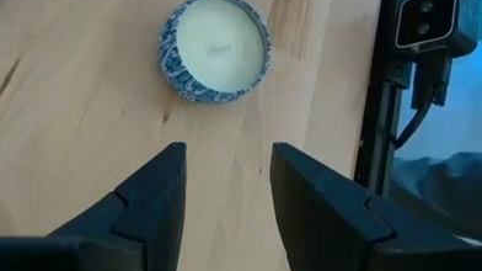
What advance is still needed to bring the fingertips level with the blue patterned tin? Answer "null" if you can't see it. 121 mm
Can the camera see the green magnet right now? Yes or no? No
